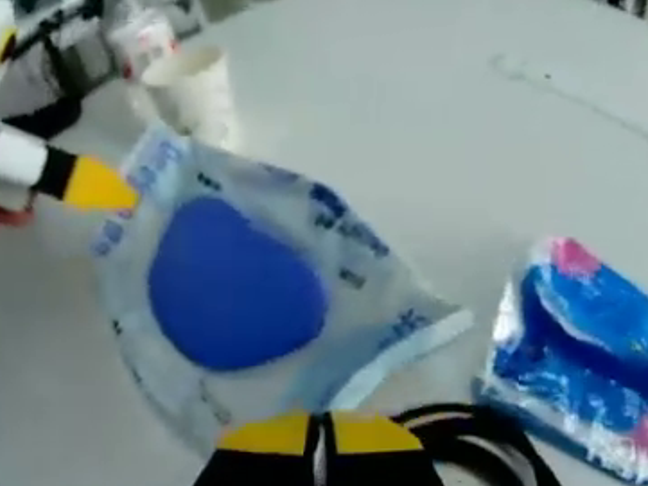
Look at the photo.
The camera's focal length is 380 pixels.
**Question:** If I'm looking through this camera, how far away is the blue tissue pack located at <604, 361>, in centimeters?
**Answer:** Approx. 13.7 cm.

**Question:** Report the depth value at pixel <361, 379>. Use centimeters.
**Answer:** Approx. 13.7 cm.

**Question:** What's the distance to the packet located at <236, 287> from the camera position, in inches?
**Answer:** Approx. 7.0 in.

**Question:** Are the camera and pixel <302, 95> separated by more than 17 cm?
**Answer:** Yes.

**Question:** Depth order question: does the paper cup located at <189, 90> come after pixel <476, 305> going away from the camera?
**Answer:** Yes.

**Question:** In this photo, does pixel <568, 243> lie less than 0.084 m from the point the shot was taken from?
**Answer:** No.

